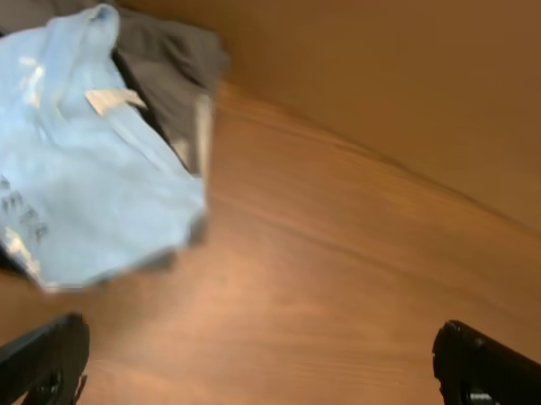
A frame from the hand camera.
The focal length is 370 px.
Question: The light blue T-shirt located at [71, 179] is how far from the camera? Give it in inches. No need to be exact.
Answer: Roughly 11 inches.

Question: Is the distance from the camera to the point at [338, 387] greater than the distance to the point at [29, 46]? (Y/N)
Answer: Y.

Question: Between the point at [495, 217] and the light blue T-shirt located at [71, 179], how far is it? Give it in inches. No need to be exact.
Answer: Roughly 26 inches.

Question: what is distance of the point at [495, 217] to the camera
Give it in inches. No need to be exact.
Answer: Roughly 25 inches.

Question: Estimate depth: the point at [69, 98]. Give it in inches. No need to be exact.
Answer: Roughly 12 inches.

